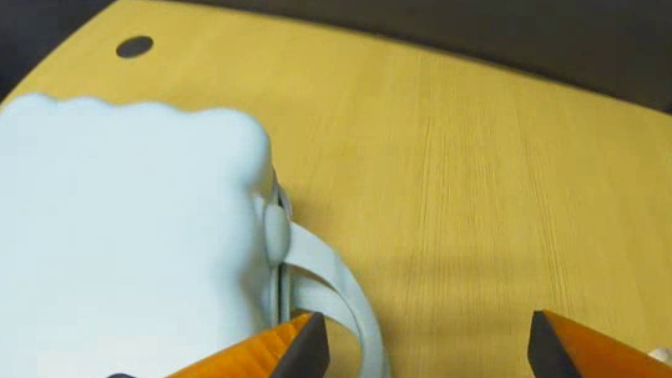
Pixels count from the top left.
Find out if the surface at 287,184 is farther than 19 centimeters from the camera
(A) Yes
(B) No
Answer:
A
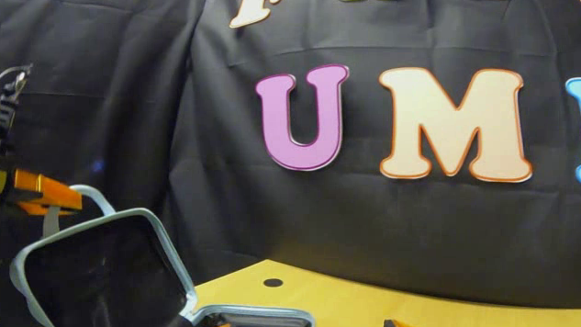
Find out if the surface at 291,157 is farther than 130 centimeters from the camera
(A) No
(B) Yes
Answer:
A
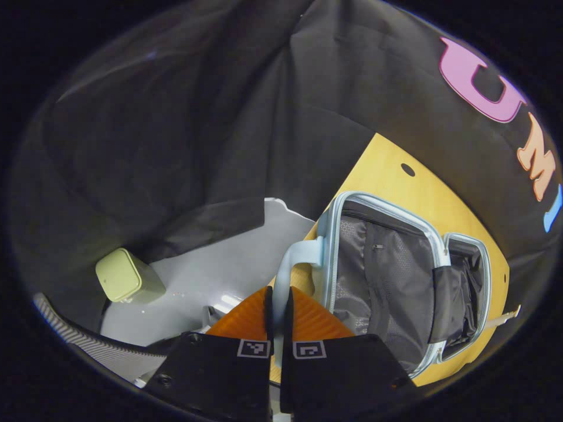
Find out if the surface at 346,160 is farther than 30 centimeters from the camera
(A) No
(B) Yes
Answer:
B
